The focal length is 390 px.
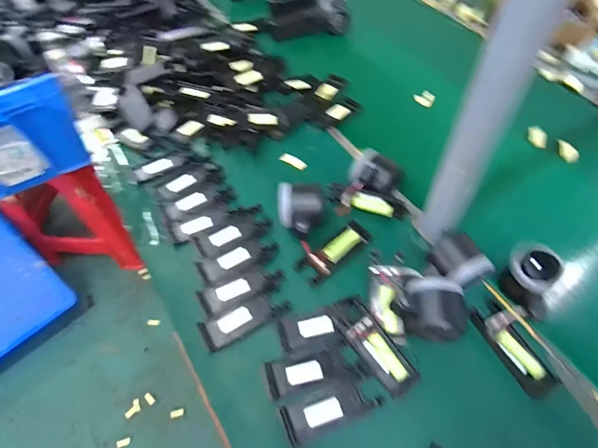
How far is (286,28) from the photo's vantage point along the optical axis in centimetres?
82.0

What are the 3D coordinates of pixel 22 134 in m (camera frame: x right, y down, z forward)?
(-0.586, -0.191, 0.848)

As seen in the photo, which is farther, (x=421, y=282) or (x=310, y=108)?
(x=310, y=108)

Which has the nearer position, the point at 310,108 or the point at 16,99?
the point at 310,108

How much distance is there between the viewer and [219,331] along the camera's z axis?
439mm

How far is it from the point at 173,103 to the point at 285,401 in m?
0.531

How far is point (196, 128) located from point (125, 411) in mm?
864

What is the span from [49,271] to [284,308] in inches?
42.41

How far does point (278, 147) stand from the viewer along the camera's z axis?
2.008 feet

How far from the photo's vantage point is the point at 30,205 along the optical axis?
4.314ft

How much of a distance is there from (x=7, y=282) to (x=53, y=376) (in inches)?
12.31

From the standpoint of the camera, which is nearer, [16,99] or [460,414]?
[460,414]

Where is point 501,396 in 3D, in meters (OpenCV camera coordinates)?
(0.208, 0.177, 0.390)

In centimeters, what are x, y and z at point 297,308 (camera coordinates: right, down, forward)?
(-0.1, 10.0, 45.8)

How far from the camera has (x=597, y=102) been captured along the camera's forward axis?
663 mm

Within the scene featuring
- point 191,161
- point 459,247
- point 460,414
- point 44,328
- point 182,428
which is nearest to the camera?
point 460,414

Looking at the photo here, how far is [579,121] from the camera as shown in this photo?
648mm

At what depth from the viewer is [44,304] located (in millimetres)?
1208

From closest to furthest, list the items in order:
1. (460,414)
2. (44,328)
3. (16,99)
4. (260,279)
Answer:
(460,414)
(260,279)
(16,99)
(44,328)

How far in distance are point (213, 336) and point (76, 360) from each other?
3.187ft

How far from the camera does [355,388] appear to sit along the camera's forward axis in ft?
1.321

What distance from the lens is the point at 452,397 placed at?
39.3 centimetres

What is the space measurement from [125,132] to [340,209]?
1.235 feet
